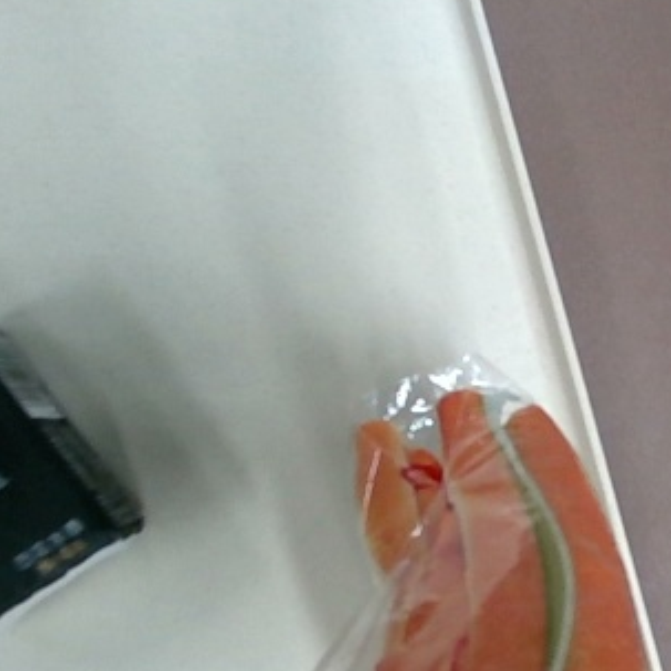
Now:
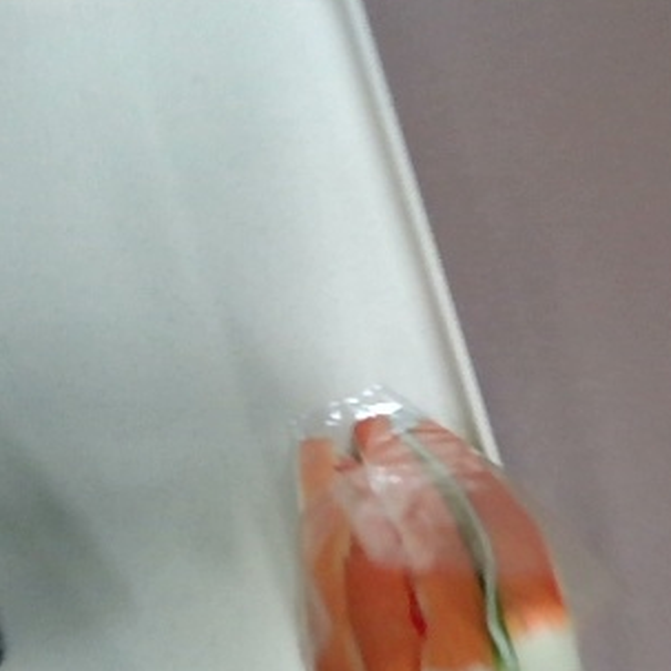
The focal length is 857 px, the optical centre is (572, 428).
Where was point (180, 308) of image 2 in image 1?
[295, 220]
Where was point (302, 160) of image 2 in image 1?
[406, 84]
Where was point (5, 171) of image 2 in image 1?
[144, 90]
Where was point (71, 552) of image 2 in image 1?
[200, 435]
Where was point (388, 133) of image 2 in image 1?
[486, 60]
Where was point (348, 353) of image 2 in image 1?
[445, 265]
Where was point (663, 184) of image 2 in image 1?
out of view
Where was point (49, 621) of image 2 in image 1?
[181, 494]
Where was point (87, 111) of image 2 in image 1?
[215, 35]
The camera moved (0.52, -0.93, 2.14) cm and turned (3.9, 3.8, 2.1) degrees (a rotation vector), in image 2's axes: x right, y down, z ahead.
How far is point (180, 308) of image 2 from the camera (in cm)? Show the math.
Match in image 1: (295, 220)
Lens distortion: small
Corrected for the turn = (295, 220) rotated by (-3.9, -3.8, -2.1) degrees = (229, 288)
Shift in x = 229 - 180 = 49 px
Pixels from centre = 229 - 572 = -343 px
Depth = (focal length * move right - pixels from centre * move ahead) / shift = (857 * 0.52 - (-343) * 2.14) / 49 = (445.64 - (-734.02)) / 49 = 1179.66 / 49 = 24.1 cm
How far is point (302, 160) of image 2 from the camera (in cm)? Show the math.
Match in image 1: (406, 84)
Lens distortion: small
Corrected for the turn = (406, 84) rotated by (-3.9, -3.8, -2.1) degrees = (340, 153)
Shift in x = 340 - 302 = 38 px
Pixels from centre = 340 - 572 = -232 px
Depth = (focal length * move right - pixels from centre * move ahead) / shift = (857 * 0.52 - (-232) * 2.14) / 38 = (445.64 - (-496.48)) / 38 = 942.12 / 38 = 24.8 cm
